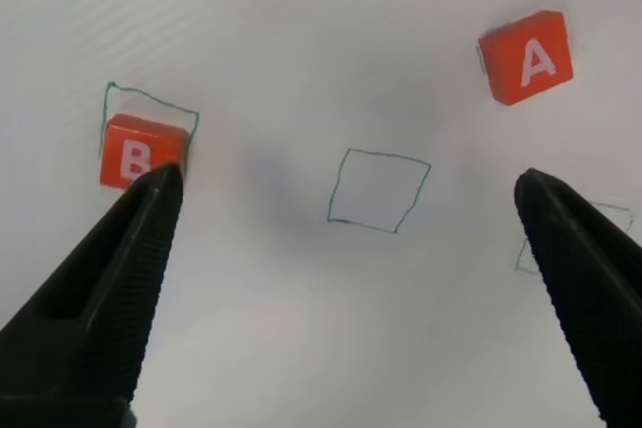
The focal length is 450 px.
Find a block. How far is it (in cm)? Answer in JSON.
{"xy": [527, 58], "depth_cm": 18.4}
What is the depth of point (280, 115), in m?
0.20
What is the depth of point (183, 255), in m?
0.23
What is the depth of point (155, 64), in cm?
18.9
